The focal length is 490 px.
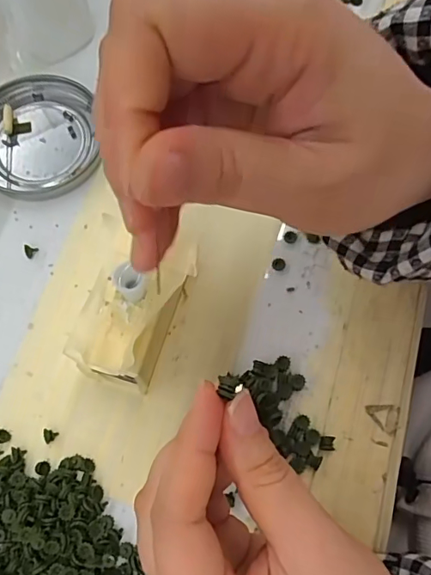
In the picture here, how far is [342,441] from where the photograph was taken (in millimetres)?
233

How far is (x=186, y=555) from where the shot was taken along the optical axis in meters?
0.133

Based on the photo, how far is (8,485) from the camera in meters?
0.215

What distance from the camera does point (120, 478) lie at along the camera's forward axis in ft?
0.735

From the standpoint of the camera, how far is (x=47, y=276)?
0.267m

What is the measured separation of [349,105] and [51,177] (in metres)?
0.199

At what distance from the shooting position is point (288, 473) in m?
0.154

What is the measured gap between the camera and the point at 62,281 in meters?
0.266

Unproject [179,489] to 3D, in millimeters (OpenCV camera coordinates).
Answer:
(-11, 63, 140)

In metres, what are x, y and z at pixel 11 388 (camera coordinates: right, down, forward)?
(-0.105, 0.055, 0.241)

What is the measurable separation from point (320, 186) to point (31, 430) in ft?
0.589

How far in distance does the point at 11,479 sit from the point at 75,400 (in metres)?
0.047

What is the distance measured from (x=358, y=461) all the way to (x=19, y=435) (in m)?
0.167

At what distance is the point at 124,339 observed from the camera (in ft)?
0.723

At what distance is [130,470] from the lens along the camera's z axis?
0.226m

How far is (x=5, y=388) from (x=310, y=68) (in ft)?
0.657

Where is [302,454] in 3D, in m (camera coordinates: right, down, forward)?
(0.041, 0.082, 0.226)
